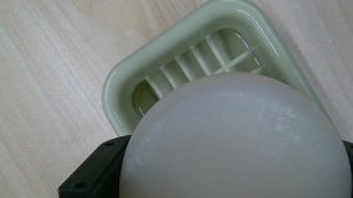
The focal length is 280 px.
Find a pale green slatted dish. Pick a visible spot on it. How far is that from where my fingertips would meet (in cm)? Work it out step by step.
Where the fingertips would meet: at (221, 148), depth ~ 11.2 cm
Pale green slatted dish: at (121, 94), depth ~ 13.2 cm
Forward = object depth - fingertip depth = 13.2 - 11.2 = 2.0 cm
Right of the fingertips ~ -4.6 cm
Down from the fingertips ~ -2.4 cm
Distance = sqrt(forward**2 + right**2 + down**2) = sqrt(2.0**2 + (-4.6)**2 + (-2.4)**2) = 5.6 cm
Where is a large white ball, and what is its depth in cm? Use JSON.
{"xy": [235, 184], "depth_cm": 7.2}
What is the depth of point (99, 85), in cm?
15.8
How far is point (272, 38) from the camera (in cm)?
11.5
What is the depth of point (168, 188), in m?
0.074
